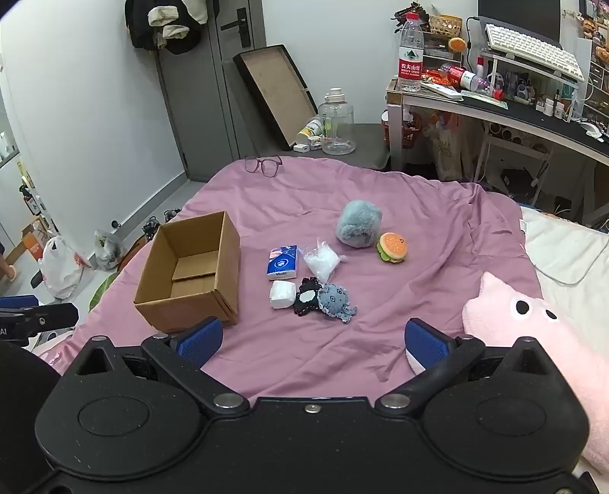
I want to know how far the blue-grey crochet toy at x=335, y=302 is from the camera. 42.8 cm
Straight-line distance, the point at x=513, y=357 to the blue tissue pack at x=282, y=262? 45.8 cm
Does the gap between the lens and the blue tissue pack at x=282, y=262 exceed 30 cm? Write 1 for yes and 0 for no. 1
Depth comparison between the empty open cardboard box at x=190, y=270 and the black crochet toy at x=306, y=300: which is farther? the empty open cardboard box
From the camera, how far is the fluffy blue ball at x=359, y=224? 50.5 cm
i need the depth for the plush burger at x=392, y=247 50.1 cm
